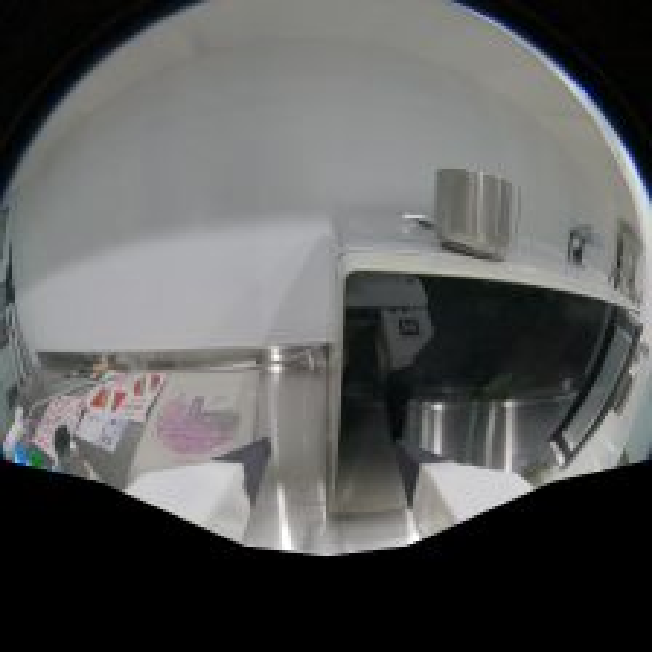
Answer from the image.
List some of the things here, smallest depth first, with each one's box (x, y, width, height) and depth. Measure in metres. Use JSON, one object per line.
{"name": "stainless steel pot", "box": [434, 169, 87, 90], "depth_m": 0.115}
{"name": "red and white card", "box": [87, 373, 79, 49], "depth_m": 0.407}

